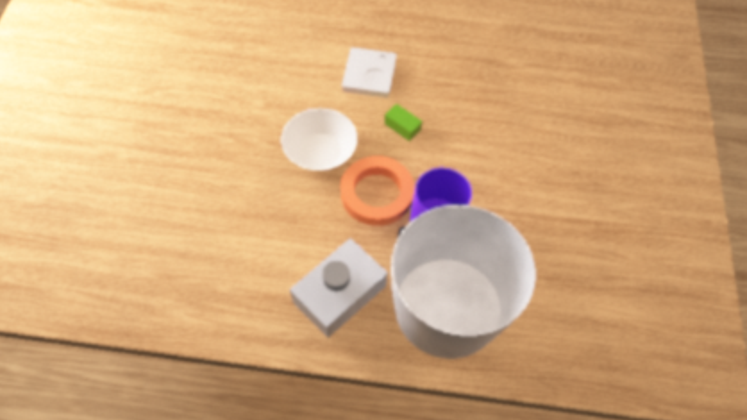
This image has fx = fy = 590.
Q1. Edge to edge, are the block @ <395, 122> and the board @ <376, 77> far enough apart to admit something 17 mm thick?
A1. Yep.

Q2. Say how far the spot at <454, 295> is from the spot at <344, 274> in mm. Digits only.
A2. 173

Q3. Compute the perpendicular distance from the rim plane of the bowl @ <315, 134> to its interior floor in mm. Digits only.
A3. 33

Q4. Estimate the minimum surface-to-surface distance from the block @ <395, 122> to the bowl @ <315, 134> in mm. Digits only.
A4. 62

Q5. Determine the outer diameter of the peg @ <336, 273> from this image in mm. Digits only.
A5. 38

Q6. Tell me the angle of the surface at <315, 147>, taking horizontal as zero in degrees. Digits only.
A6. 0

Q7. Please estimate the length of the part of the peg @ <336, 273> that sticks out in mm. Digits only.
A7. 21

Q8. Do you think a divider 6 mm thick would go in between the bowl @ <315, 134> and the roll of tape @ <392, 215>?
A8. Yep.

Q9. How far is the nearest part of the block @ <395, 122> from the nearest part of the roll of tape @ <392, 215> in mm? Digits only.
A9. 61

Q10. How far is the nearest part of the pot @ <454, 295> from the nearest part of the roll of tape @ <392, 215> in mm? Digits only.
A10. 84

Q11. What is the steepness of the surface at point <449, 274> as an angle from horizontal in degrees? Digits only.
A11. 0

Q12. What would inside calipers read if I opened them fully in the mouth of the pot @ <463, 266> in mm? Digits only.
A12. 177

